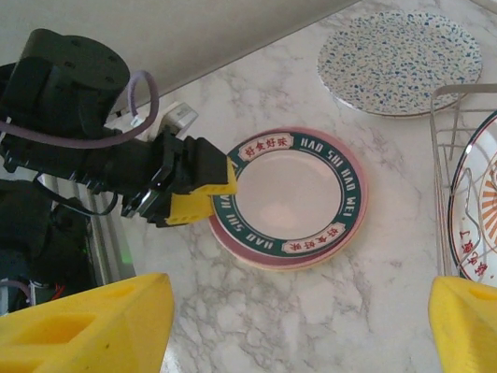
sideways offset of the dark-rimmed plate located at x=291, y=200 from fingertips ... left by 1.4 cm
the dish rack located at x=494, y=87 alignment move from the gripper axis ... right by 21.1 cm, down by 3.1 cm
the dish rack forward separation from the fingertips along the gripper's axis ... 32.8 cm
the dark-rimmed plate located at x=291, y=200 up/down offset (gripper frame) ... down by 18.2 cm
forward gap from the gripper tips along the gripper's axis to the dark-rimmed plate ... 33.4 cm
